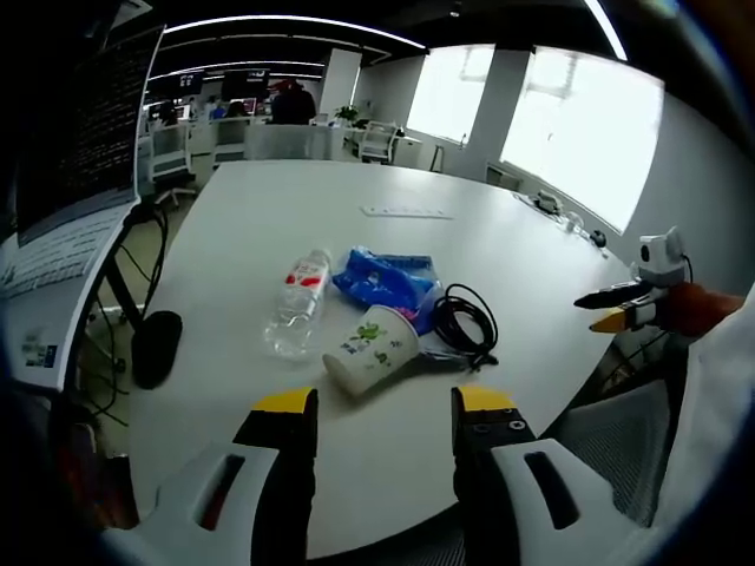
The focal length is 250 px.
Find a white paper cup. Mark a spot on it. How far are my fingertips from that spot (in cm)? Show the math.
Where the fingertips would meet: pixel (380, 376), depth ≈ 12.4 cm
White paper cup: pixel (381, 342), depth ≈ 22.9 cm
Forward = object depth − fingertip depth = 22.9 − 12.4 = 10.5 cm
Right of the fingertips ≈ -0.1 cm
Down from the fingertips ≈ 0.8 cm
Total distance = √(forward² + right² + down²) = √(10.5² + (-0.1)² + 0.8²) = 10.5 cm
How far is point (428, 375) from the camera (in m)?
0.274
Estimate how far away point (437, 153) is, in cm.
315.0
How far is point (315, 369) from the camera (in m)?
0.249
